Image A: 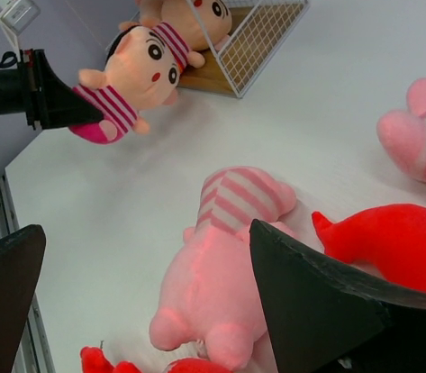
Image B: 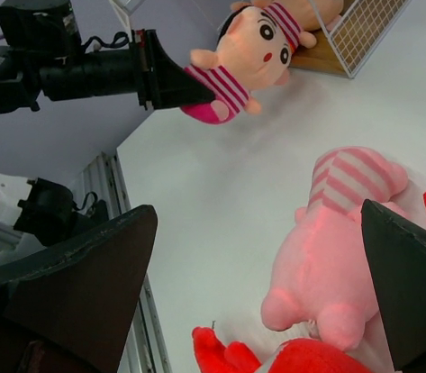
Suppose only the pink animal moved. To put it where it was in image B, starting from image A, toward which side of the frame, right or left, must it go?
Right
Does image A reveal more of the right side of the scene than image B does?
Yes
